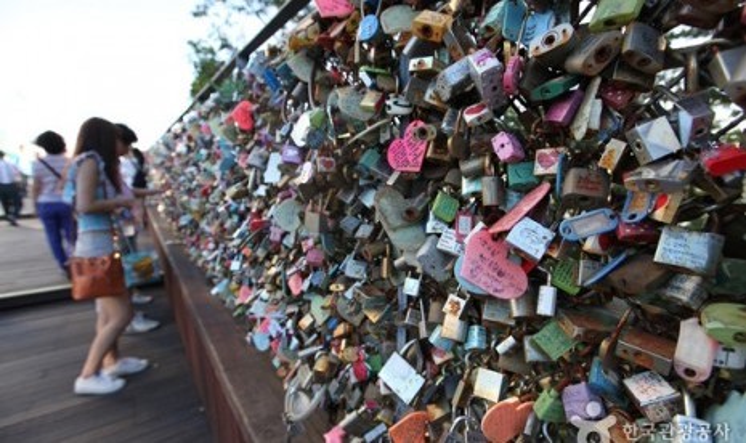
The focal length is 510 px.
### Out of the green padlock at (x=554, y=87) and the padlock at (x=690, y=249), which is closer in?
padlock

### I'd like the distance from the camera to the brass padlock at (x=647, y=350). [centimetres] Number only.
46.5

